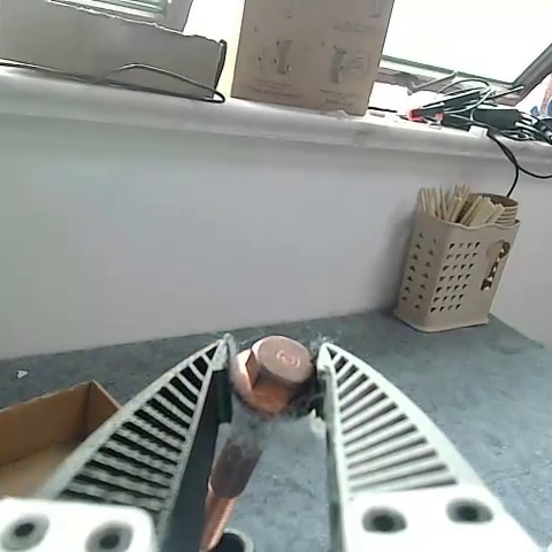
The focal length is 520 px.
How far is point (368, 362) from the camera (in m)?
0.616
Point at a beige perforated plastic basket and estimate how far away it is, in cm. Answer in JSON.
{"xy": [454, 277], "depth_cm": 70.8}
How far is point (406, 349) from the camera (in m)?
0.666
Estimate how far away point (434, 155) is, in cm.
69.3
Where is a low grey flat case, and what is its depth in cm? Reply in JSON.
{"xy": [100, 39], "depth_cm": 42.8}
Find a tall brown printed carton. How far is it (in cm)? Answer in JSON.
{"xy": [312, 52], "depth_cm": 58.2}
